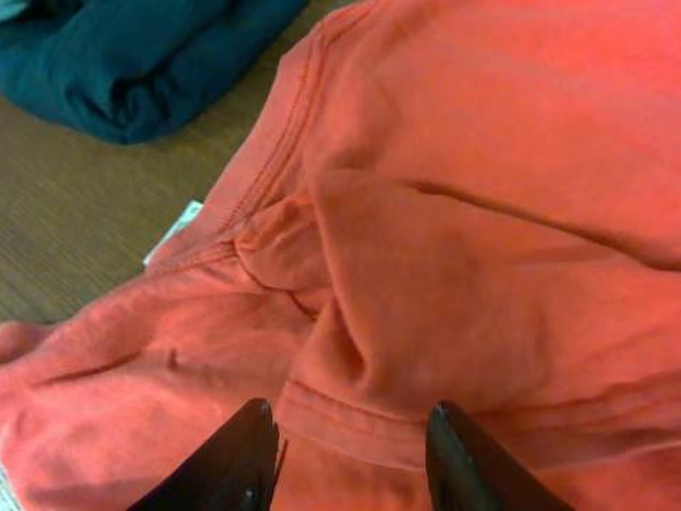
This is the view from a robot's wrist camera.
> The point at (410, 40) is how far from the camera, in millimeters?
about 196mm
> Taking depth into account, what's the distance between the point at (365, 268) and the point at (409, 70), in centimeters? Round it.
about 11cm
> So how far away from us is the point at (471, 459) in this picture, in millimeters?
about 66mm
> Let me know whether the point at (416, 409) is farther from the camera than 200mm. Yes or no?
no
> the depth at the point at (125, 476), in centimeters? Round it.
about 15cm
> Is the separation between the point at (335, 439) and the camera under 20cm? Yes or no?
yes
